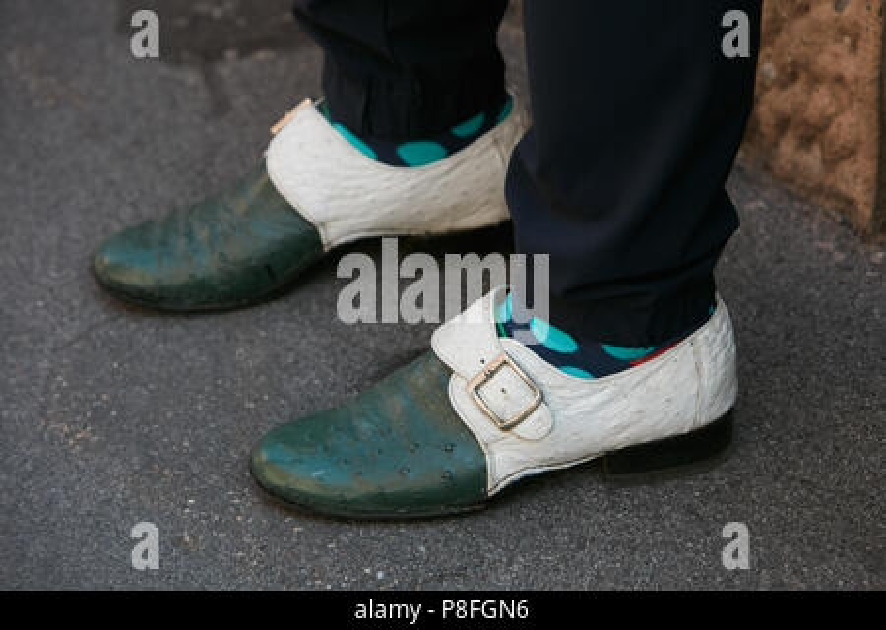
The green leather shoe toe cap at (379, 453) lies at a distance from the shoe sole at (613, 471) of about 0.138 m.
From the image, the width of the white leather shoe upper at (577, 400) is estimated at 0.106 m.
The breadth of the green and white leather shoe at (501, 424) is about 0.106 m.
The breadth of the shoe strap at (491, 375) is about 0.043 m.
